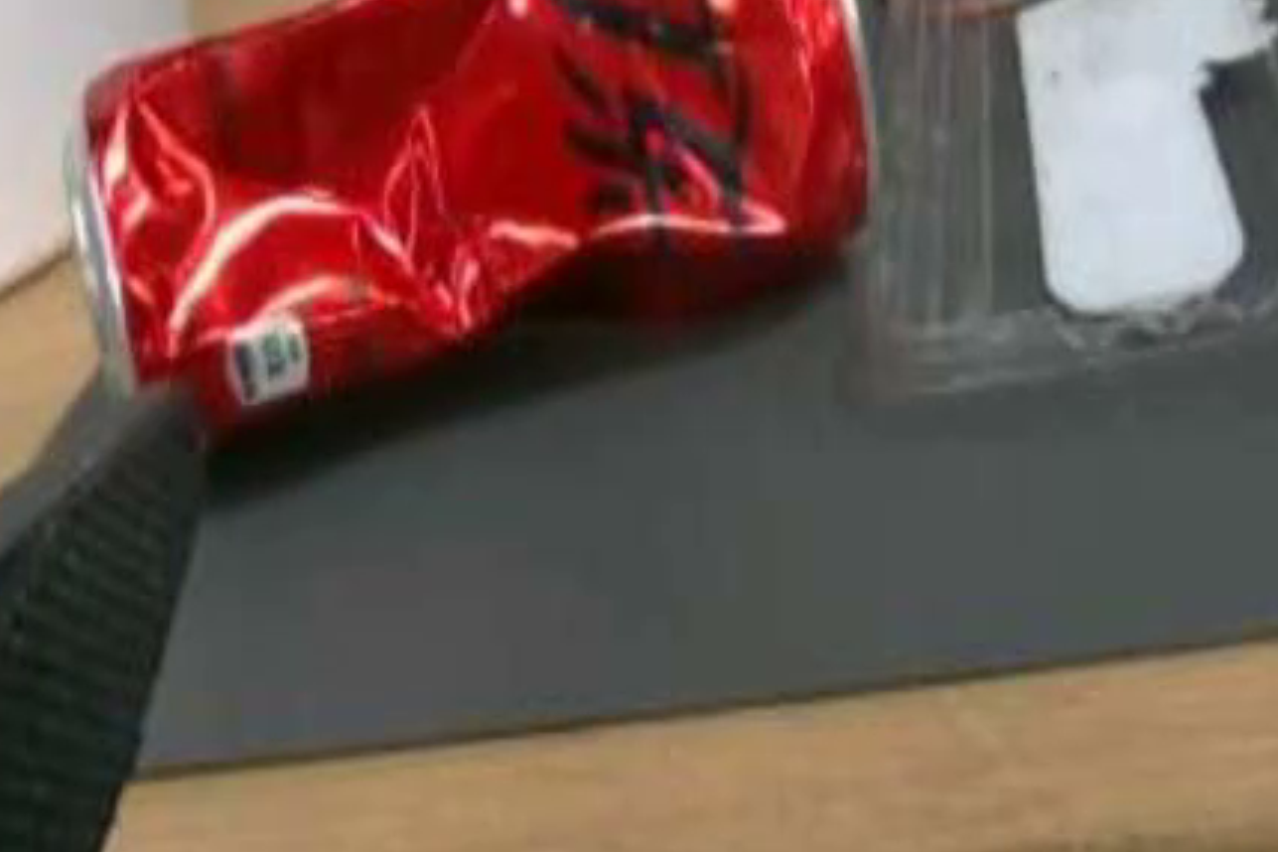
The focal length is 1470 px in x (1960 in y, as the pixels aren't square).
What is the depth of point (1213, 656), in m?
0.186
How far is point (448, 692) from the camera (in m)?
0.209
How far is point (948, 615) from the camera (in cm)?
20.1
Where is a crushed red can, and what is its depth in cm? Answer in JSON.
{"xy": [606, 108], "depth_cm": 25.9}
